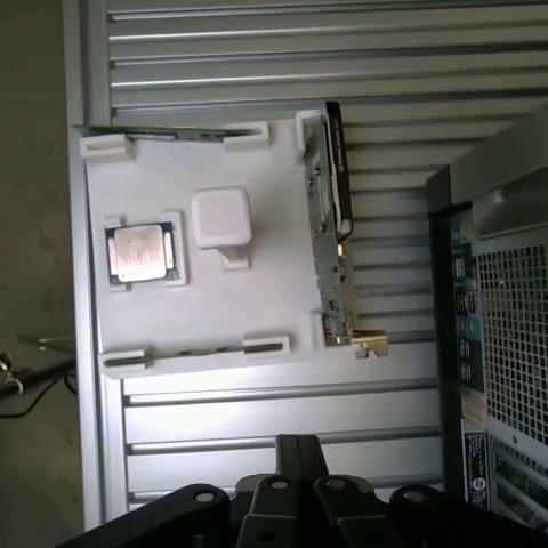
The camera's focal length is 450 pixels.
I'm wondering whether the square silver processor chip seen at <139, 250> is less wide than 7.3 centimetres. Yes.
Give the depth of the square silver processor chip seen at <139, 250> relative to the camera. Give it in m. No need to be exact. Approx. 0.35 metres.
